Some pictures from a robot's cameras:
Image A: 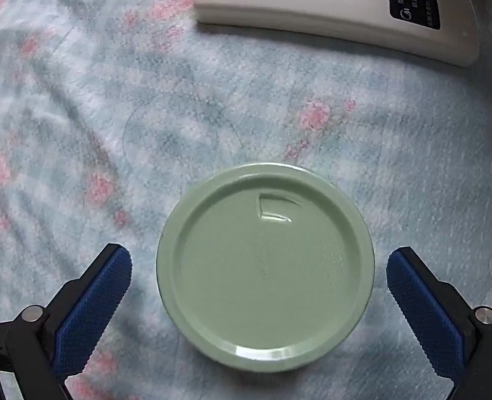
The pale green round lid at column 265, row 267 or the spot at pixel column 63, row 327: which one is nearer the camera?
the spot at pixel column 63, row 327
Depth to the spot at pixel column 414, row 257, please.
101 mm
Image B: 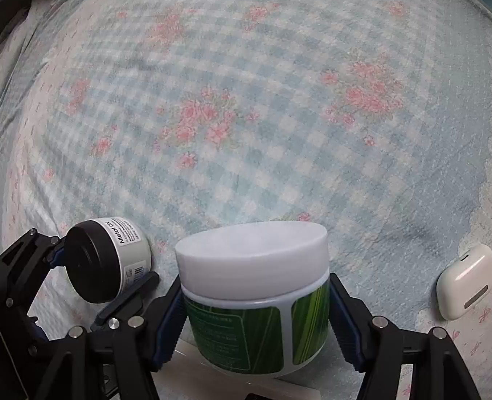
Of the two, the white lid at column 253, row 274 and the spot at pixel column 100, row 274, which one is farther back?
the spot at pixel column 100, row 274
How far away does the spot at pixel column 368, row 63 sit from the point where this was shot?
111 mm
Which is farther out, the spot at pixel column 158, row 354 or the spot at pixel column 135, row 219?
the spot at pixel column 135, row 219
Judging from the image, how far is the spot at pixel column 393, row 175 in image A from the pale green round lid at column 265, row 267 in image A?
77 mm
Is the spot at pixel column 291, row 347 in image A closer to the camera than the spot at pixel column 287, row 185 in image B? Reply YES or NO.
YES
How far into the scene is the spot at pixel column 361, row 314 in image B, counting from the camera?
73 mm
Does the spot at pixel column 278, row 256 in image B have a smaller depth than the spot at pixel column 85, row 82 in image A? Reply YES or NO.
YES
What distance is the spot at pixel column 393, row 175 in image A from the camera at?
132 mm
